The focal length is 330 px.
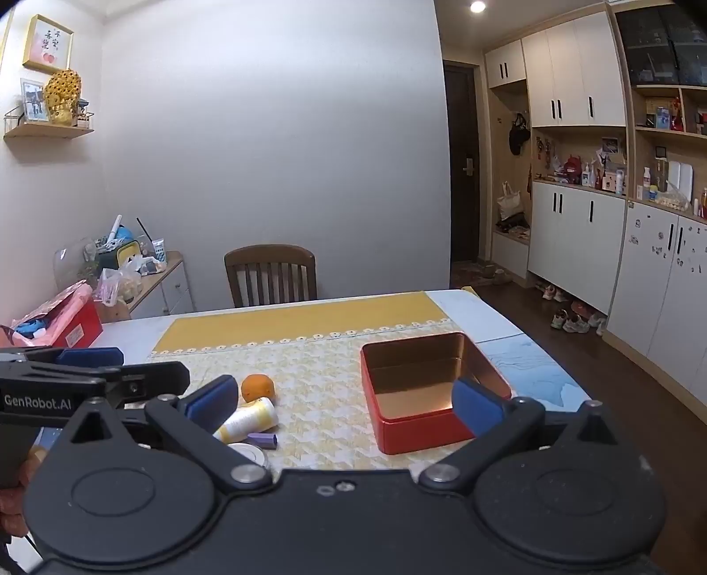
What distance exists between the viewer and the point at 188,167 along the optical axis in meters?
1.254

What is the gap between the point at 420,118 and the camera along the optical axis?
1330mm

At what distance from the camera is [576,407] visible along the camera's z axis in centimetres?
41.3

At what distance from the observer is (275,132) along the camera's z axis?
1.268 metres

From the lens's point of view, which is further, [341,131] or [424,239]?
[424,239]

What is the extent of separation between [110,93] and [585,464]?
6.018ft

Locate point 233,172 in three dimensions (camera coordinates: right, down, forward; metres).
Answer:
(-0.491, -0.565, 1.305)

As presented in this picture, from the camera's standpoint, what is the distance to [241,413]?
41.9 cm

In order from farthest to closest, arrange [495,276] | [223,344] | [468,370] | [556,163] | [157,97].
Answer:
[495,276], [556,163], [157,97], [223,344], [468,370]

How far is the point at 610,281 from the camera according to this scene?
5.461ft

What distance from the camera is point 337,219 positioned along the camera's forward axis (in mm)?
1461

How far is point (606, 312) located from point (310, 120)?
215.4 cm

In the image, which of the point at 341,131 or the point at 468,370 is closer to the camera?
the point at 468,370

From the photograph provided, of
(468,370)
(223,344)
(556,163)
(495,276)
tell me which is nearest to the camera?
(468,370)

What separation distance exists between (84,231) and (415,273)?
1.552m

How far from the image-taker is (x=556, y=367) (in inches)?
20.38

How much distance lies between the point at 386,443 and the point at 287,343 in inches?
13.75

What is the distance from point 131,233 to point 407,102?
1.390m

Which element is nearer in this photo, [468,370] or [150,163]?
[468,370]

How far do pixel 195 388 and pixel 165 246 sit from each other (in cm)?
109.1

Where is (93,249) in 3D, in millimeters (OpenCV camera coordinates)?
(-1001, -207, 1006)

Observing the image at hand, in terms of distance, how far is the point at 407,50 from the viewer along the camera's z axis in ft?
3.897

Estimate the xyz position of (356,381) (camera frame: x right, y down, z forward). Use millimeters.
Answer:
(18, 135, 547)
